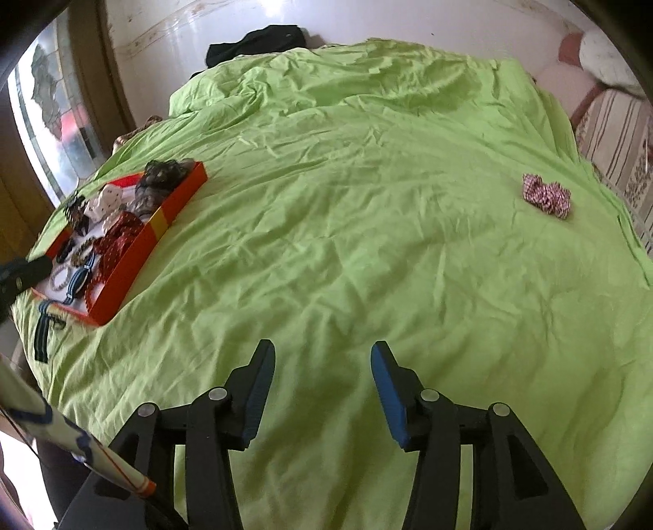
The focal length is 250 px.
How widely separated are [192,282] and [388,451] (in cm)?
19.0

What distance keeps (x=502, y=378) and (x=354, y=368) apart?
98 millimetres

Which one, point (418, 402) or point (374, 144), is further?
point (374, 144)

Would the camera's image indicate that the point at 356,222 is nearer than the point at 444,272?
No

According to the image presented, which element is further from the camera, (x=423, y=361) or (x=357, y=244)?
(x=357, y=244)

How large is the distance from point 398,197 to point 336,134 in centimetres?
21.0

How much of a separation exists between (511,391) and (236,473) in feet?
0.565

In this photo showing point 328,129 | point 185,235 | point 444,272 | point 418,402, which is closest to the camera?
point 418,402

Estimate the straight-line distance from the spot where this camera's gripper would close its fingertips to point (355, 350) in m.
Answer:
0.028

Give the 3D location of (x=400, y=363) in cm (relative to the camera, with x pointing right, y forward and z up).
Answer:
(4.7, 13.9, -5.0)

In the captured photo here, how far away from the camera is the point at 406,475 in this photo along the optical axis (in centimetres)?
9.6

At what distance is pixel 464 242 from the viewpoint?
20.4cm

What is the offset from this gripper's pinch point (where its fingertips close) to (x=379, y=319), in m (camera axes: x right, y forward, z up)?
(0.037, 0.033, 0.011)

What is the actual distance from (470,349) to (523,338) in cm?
5.0

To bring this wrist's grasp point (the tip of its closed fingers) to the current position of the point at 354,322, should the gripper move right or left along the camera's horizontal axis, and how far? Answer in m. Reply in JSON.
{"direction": "right", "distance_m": 0.020}

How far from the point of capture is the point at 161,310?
0.174m

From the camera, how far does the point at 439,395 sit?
0.237ft

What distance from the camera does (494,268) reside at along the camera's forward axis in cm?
18.1

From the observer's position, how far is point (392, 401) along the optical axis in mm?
79

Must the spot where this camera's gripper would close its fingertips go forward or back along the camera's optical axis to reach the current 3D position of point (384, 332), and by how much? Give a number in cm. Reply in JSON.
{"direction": "forward", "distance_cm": 2.7}

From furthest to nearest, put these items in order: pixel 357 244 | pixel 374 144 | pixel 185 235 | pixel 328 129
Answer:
pixel 328 129
pixel 374 144
pixel 185 235
pixel 357 244

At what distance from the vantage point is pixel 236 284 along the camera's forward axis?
194mm

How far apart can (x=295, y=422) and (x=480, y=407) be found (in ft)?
0.354

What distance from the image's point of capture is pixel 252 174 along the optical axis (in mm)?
310

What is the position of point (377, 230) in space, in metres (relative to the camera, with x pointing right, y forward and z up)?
(0.051, 0.220, 0.046)

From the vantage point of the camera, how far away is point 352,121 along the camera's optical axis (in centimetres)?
41.5

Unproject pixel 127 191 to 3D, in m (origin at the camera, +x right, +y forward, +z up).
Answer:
(-0.361, 0.339, 0.166)
